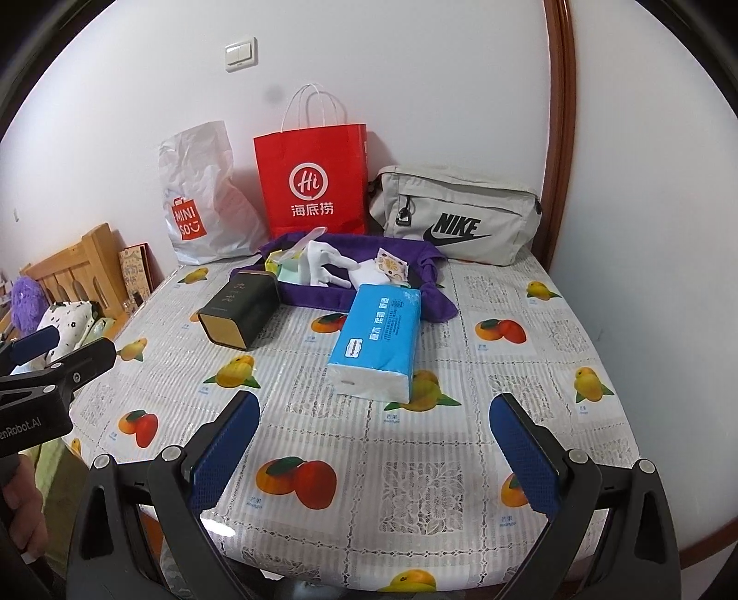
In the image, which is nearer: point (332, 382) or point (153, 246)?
point (332, 382)

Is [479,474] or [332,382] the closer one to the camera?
[479,474]

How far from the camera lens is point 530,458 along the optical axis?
73mm

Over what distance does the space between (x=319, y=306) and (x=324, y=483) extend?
285mm

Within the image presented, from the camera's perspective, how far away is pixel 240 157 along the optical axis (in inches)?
24.01

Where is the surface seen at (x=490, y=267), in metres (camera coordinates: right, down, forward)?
(0.245, -0.099, 0.567)

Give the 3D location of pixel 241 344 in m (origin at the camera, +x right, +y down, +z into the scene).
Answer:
(-0.194, 0.044, 0.380)

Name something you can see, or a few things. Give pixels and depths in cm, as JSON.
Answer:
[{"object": "purple cloth tray", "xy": [322, 295], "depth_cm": 44.7}, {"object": "grey Nike pouch", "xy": [456, 214], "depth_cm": 53.2}, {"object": "blue tissue pack", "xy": [378, 339], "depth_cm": 31.8}, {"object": "white Miniso bag", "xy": [202, 194], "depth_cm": 47.7}, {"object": "fruit-print tablecloth", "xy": [415, 461], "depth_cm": 26.0}, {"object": "dark green tin", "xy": [240, 314], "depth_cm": 36.4}]

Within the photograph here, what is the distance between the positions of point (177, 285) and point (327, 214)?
1.273ft

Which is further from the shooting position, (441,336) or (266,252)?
(266,252)

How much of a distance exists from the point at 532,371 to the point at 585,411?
0.098 meters

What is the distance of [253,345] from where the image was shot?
400 millimetres

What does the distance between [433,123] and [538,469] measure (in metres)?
0.718

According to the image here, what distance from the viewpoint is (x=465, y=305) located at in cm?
46.0

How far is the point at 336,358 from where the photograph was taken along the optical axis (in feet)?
0.994

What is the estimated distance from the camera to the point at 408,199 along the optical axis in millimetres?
550

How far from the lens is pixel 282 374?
354 millimetres

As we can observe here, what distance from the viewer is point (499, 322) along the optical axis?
423 mm
